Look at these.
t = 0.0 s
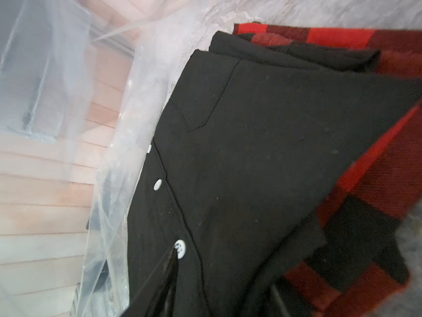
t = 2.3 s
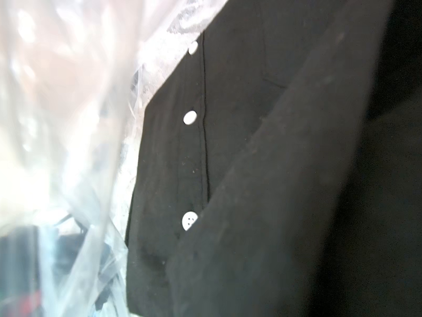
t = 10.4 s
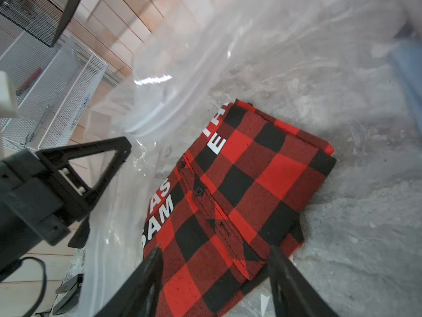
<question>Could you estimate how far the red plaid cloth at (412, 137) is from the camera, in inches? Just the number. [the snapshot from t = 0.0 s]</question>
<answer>3.0</answer>
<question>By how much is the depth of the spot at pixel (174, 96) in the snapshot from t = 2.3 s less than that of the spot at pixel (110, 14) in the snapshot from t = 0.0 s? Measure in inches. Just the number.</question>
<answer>11.4</answer>
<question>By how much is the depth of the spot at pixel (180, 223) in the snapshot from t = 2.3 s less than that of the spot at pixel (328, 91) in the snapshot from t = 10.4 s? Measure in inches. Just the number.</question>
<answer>2.6</answer>
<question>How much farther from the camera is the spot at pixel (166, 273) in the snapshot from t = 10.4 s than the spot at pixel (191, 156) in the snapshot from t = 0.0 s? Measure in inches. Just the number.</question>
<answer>2.5</answer>
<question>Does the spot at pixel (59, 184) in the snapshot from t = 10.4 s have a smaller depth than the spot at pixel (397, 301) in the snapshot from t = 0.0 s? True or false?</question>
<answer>False</answer>
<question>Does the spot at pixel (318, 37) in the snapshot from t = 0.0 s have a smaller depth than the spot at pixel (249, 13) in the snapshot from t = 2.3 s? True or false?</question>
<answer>True</answer>
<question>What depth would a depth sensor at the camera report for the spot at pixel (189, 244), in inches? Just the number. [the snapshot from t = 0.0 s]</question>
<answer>5.5</answer>
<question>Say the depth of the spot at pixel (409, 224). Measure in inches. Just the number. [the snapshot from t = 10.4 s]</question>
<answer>5.4</answer>
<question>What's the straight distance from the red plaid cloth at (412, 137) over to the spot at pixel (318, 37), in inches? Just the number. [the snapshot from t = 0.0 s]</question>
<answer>3.3</answer>
